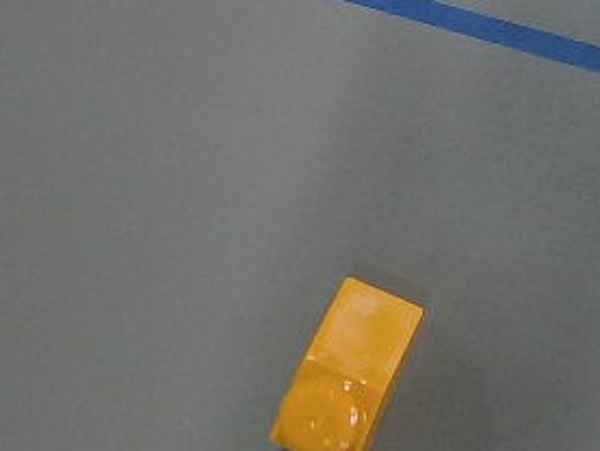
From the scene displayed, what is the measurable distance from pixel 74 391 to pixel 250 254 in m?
0.087

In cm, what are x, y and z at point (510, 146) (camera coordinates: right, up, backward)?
(8.1, 3.0, -38.0)

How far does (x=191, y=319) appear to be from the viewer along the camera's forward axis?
0.396 meters

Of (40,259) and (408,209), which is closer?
(408,209)

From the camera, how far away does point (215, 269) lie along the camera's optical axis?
397 millimetres

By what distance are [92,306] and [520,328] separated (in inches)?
6.61

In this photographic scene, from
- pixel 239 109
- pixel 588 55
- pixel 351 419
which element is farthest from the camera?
pixel 239 109

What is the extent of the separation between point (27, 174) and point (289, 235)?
113mm

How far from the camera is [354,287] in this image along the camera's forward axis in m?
0.367

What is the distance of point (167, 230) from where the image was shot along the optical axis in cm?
40.2

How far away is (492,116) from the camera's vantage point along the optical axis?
1.257 ft

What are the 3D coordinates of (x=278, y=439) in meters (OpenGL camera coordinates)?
(-0.007, -0.072, -0.344)

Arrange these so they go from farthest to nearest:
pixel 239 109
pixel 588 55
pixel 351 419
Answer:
1. pixel 239 109
2. pixel 588 55
3. pixel 351 419

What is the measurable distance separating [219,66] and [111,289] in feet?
0.326

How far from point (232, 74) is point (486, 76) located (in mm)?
102

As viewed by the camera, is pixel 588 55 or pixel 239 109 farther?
pixel 239 109

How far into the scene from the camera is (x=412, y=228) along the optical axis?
1.259 ft

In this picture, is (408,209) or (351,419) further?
(408,209)

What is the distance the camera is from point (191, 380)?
39.3 centimetres

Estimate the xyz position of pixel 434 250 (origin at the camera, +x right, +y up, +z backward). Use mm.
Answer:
(51, -9, -381)

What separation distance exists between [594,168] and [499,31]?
65 millimetres

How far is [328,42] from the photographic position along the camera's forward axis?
399 mm

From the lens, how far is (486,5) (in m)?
0.389
